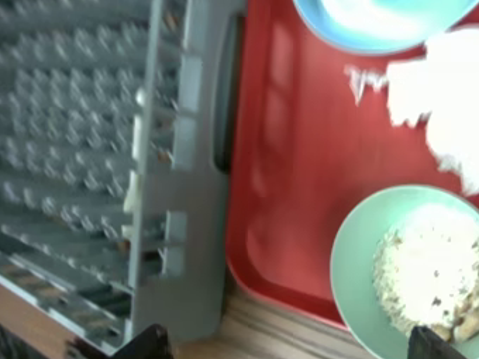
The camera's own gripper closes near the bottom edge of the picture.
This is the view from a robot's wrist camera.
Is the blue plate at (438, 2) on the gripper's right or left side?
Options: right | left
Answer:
right
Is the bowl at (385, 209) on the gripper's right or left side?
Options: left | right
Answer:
right
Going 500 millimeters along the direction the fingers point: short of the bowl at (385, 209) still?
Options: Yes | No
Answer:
No
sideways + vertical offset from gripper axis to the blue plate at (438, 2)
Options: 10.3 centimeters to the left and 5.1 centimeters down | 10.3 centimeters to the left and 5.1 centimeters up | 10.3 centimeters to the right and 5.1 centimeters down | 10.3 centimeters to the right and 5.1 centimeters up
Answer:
10.3 centimeters to the right and 5.1 centimeters up
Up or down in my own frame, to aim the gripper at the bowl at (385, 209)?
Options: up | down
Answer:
down
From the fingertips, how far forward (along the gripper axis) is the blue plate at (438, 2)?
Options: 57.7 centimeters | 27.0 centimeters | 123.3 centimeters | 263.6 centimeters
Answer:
27.0 centimeters
